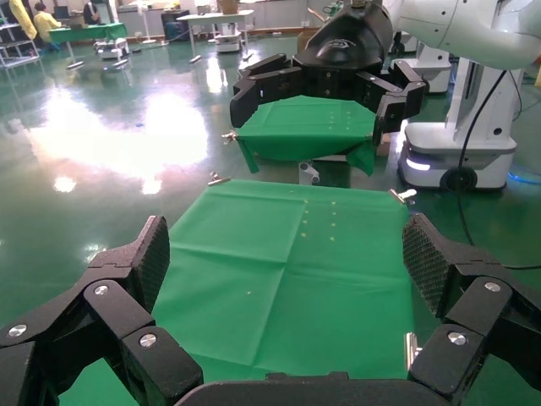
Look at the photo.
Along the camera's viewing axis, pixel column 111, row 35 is 539.5 cm out.
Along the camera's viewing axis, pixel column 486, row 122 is 189.3 cm out.
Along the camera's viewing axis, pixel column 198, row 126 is 336.5 cm out.
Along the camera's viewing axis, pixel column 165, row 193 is 240.1 cm out.
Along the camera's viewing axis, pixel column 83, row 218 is 216.4 cm out.
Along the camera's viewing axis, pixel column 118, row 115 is 362.5 cm out.
